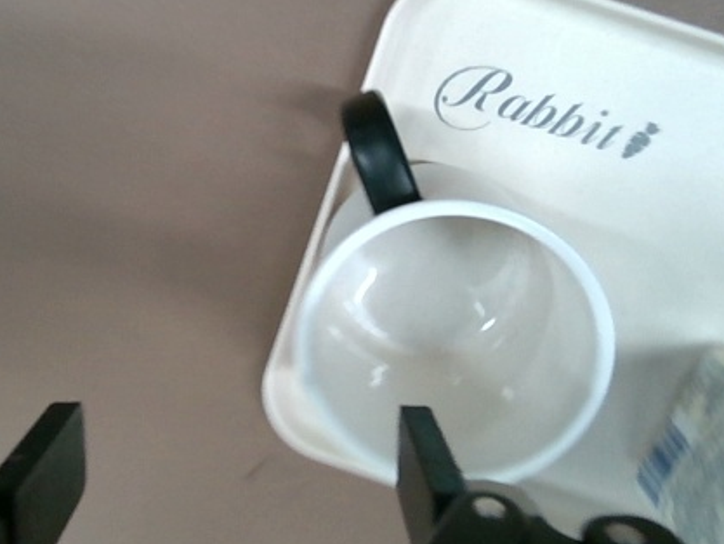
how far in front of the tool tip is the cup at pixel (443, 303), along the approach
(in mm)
119 mm.
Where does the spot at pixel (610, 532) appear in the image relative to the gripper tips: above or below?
Below.
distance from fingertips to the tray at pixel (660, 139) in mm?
201 mm.
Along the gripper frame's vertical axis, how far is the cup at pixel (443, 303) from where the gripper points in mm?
8 mm up.
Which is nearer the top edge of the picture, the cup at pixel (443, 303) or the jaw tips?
The cup at pixel (443, 303).
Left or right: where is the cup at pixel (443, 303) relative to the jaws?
Right.
